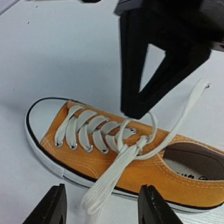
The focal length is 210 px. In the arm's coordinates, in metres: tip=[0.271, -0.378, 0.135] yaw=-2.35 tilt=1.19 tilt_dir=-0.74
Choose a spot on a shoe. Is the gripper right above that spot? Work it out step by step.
Shoe: at (98, 155)
Going straight down, the gripper lands at: (118, 221)
Offset right in the picture ≈ -0.015 m
Offset up in the picture ≈ 0.062 m
Picture right, in the arm's axes = (cos(yaw), sin(yaw)) = (cos(-2.35), sin(-2.35)) = (-0.703, -0.711)
Picture up, in the arm's axes = (-sin(yaw), cos(yaw)) = (0.711, -0.703)
Move = offset right × picture right + offset up × picture up = -0.015 × (-0.703, -0.711) + 0.062 × (0.711, -0.703) = (0.055, -0.033) m
New position = tip + move = (0.271, -0.378) + (0.055, -0.033) = (0.326, -0.411) m
Distance to move = √(0.055² + (-0.033)²) = 0.064 m
Lined up (within 0.02 m)? 0.064 ≥ 0.02, so no
